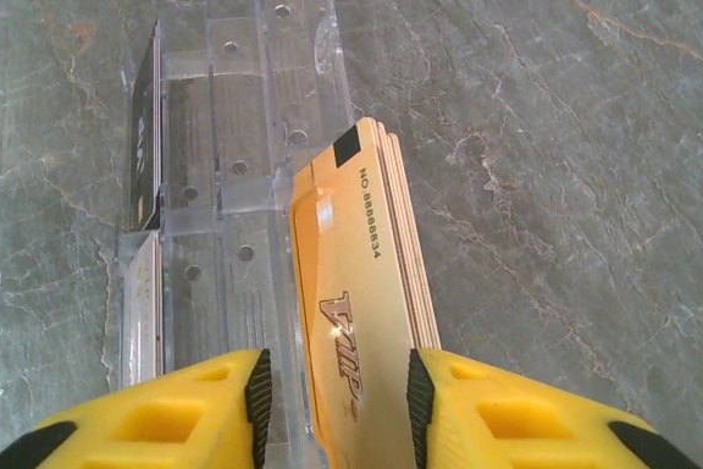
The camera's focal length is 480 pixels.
Give the lateral move that would center the gripper on the orange-gold credit card at [365, 305]. In centimetres, please. -> It's 0.6cm right.
What's the remaining forward stroke to the orange-gold credit card at [365, 305]? In centimetres, please. -> 3.0cm.
